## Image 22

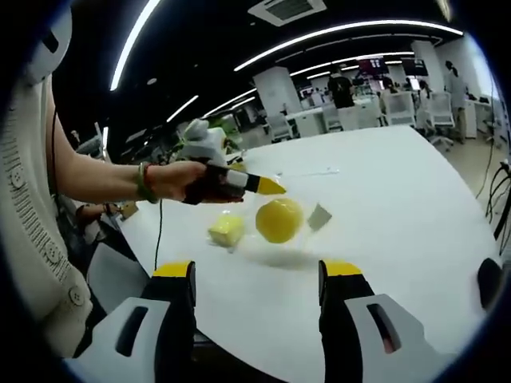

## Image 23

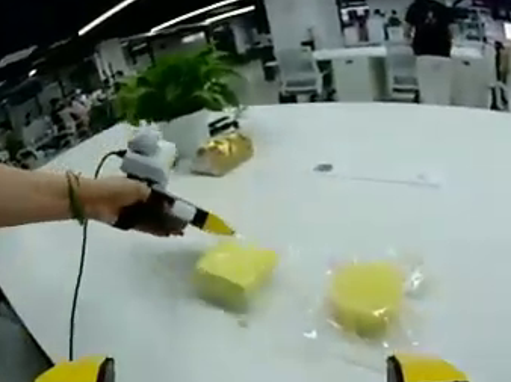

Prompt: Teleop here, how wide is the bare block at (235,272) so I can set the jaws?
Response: Approx. 10 centimetres.

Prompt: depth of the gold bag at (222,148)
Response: Approx. 75 centimetres.

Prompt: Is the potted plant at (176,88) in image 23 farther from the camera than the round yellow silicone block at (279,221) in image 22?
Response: Yes.

